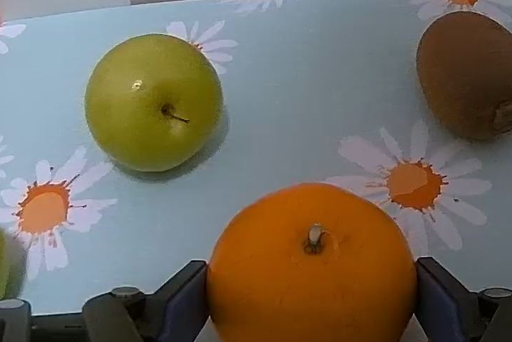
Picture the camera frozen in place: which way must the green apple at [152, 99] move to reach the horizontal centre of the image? right
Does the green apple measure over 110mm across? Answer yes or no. no
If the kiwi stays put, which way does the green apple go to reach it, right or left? right
